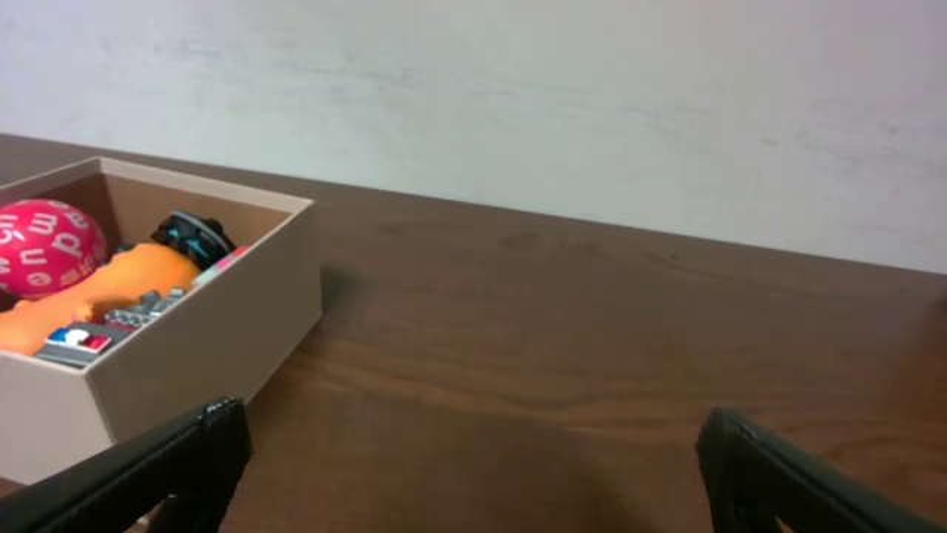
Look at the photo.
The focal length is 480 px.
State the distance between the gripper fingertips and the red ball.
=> 12.6 inches
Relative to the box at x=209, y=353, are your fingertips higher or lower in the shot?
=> lower
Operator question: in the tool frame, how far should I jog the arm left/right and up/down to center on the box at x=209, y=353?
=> left: 5.5 inches / down: 3.1 inches
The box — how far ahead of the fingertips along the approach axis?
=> 5.5 inches
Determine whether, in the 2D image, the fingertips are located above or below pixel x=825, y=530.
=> above
